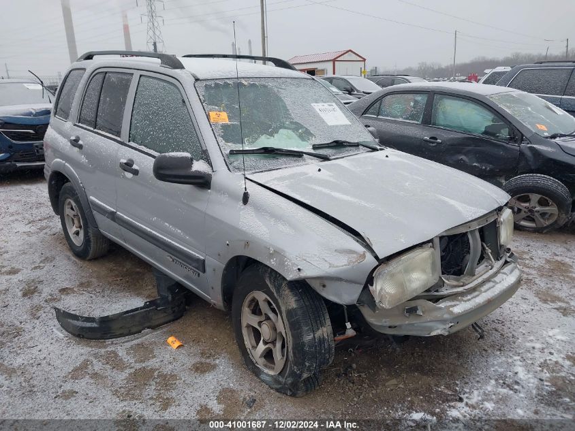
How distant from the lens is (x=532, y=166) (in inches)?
194

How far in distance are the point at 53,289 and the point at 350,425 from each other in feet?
9.51

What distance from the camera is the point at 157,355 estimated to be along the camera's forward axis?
2.99 meters

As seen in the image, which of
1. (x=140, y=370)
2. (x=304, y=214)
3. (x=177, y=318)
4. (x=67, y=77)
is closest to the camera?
(x=304, y=214)

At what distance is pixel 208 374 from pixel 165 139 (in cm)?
159

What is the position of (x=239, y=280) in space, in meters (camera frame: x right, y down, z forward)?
(-0.29, 0.39, 2.65)

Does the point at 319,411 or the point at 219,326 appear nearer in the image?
the point at 319,411

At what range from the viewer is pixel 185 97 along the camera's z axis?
9.74ft

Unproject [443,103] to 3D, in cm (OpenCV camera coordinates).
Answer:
(195, -139, 554)

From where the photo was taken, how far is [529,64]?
810 centimetres

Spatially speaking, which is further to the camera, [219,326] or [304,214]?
[219,326]

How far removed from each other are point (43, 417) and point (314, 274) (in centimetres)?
174

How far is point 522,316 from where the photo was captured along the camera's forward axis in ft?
11.2

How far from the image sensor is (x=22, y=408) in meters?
2.53

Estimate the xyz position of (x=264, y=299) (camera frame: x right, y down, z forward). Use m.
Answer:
(-0.13, 0.47, 2.52)

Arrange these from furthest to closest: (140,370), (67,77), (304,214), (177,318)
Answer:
(67,77) > (177,318) > (140,370) > (304,214)

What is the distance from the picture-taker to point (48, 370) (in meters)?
2.86

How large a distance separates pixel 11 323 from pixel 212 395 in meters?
1.86

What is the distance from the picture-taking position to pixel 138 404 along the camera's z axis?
2550 mm

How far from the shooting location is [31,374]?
9.25 ft

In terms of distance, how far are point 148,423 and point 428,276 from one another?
5.56ft

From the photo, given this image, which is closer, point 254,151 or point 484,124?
point 254,151

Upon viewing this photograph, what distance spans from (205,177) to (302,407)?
1437 millimetres
